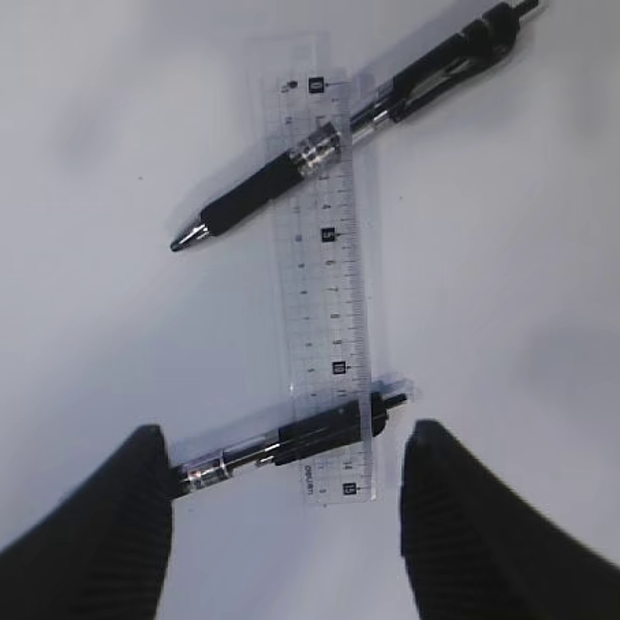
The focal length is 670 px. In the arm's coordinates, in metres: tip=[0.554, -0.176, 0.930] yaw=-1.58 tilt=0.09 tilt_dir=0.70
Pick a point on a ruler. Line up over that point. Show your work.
Ruler: at (316, 219)
Spot straight below the gripper: (296, 250)
Offset right in the image ≈ 0.007 m
Offset up in the image ≈ 0.012 m
Image right, in the arm's axes = (cos(yaw), sin(yaw)) = (cos(-1.58), sin(-1.58)) = (-0.009, -1.000)
Image up, in the arm's axes = (-sin(yaw), cos(yaw)) = (1.000, -0.009)
Move = offset right * image right + offset up * image up = 0.007 * (-0.009, -1.000) + 0.012 * (1.000, -0.009) = (0.012, -0.007) m
Goal = tip + move = (0.554, -0.176) + (0.012, -0.007) = (0.566, -0.183) m
Length of the move = sqrt(0.012^2 + (-0.007)^2) = 0.014 m
Lined up already (within 0.02 m)? 0.014 < 0.02, so yes
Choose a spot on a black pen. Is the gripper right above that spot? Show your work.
Black pen: at (482, 44)
Spot straight below the gripper: (296, 250)
Offset right in the image ≈ 0.059 m
Offset up in the image ≈ 0.069 m
Image right, in the arm's axes = (cos(yaw), sin(yaw)) = (cos(-1.58), sin(-1.58)) = (-0.009, -1.000)
Image up, in the arm's axes = (-sin(yaw), cos(yaw)) = (1.000, -0.009)
Move = offset right * image right + offset up * image up = 0.059 * (-0.009, -1.000) + 0.069 * (1.000, -0.009) = (0.068, -0.060) m
Goal = tip + move = (0.554, -0.176) + (0.068, -0.060) = (0.622, -0.236) m
Length of the move = sqrt(0.068^2 + (-0.060)^2) = 0.091 m
Lined up (within 0.02 m)? 0.091 >= 0.02, so no
